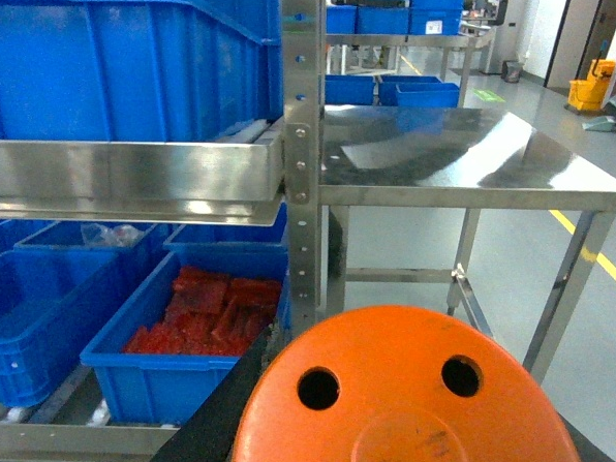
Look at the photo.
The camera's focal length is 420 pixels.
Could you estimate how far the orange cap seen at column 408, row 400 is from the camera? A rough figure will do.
3 inches.
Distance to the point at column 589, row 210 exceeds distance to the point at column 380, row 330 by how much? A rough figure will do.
26 inches.
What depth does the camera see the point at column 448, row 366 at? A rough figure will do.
3 inches.
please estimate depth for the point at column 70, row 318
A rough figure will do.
37 inches.
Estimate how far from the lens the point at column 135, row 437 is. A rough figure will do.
31 inches.
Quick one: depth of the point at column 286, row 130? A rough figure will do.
24 inches.
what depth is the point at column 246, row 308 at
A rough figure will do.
41 inches.
